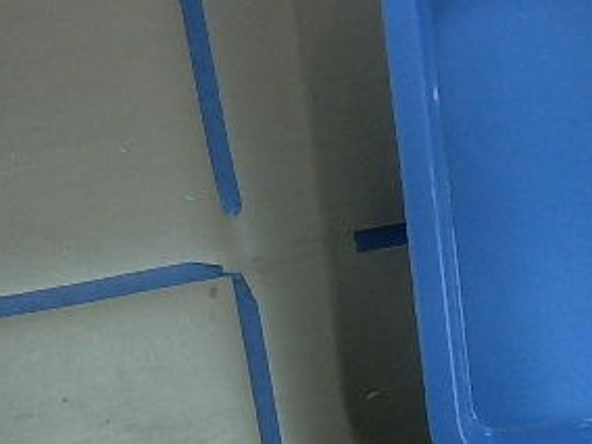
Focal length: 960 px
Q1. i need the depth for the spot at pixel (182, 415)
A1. roughly 18.4 inches

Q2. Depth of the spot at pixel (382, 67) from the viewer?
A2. roughly 18.3 inches

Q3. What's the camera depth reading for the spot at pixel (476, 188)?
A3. roughly 18.3 inches

